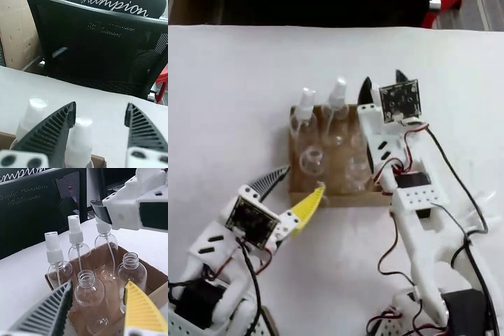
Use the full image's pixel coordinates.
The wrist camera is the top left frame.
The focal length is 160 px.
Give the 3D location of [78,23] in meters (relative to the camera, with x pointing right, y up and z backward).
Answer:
(-0.015, 0.170, -0.449)

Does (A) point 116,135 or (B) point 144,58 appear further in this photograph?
(B) point 144,58

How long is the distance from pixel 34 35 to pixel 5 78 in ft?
3.418

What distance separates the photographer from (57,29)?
0.490 metres

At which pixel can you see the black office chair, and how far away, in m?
(107, 59), 0.519 m

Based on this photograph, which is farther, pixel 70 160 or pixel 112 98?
pixel 112 98

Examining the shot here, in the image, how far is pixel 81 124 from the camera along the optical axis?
0.420ft

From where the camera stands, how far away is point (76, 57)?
0.550 m

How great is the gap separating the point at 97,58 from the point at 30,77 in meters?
0.225

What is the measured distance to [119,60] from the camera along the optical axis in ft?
1.684

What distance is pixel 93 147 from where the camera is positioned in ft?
0.919

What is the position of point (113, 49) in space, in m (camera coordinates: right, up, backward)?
(0.090, 0.106, -0.485)

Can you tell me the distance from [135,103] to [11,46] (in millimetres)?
981

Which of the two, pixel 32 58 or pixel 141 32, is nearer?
pixel 141 32

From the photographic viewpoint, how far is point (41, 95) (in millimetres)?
372

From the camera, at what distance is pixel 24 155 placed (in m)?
0.076

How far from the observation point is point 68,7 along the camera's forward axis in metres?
0.416

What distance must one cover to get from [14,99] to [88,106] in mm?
163
